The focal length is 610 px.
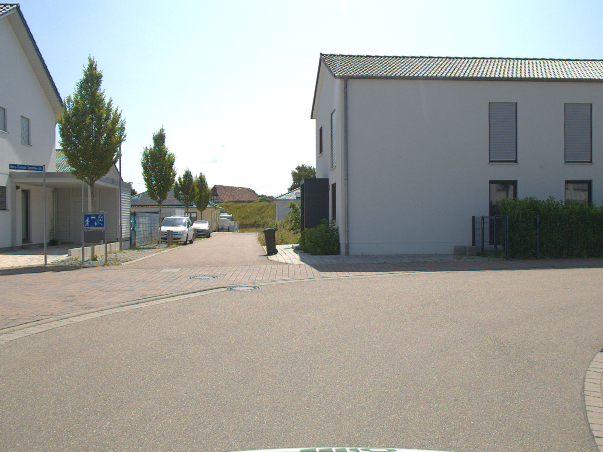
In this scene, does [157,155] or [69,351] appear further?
[157,155]

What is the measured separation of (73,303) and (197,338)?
12.3 feet

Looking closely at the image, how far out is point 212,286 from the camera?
13.3 m

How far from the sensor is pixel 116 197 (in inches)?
1169

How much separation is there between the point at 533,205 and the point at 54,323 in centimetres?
1504

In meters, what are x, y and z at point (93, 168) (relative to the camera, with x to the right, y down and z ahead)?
(-6.82, -1.81, 20.14)

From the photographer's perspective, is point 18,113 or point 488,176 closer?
point 488,176

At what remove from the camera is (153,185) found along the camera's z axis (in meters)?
35.0

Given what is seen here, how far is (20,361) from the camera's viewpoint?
6.48 meters

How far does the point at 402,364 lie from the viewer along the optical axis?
6514 millimetres

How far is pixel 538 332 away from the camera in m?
8.50

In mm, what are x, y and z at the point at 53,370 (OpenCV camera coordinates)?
(-2488, 1377, 6175)

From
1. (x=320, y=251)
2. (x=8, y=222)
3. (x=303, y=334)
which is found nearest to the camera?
(x=303, y=334)

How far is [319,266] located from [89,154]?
27.5ft

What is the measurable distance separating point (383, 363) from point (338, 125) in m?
16.2

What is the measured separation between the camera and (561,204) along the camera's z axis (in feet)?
71.9

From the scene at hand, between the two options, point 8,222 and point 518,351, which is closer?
point 518,351

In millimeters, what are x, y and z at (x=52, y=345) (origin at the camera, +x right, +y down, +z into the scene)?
(-2962, 1354, 7335)

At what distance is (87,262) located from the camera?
65.4 feet

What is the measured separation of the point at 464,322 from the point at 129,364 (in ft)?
17.0

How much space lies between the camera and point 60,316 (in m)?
9.40

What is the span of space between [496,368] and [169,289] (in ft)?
26.1

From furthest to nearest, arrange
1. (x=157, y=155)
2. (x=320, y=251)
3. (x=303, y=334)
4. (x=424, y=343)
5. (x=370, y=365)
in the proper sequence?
1. (x=157, y=155)
2. (x=320, y=251)
3. (x=303, y=334)
4. (x=424, y=343)
5. (x=370, y=365)
